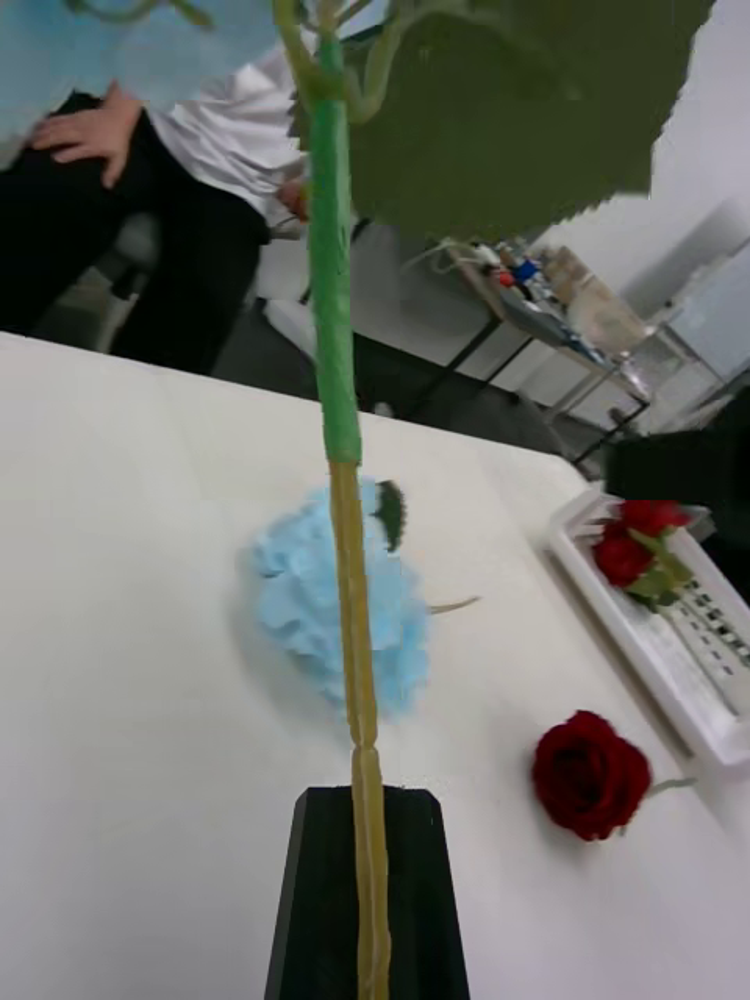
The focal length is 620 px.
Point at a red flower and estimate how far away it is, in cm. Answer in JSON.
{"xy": [585, 775], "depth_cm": 47.2}
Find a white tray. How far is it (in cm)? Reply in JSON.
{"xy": [703, 735], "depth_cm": 68.0}
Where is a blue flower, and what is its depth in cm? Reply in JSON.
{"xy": [300, 596], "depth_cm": 39.9}
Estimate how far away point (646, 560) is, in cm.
83.2
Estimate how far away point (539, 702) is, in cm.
57.5
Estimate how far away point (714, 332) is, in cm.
395.2
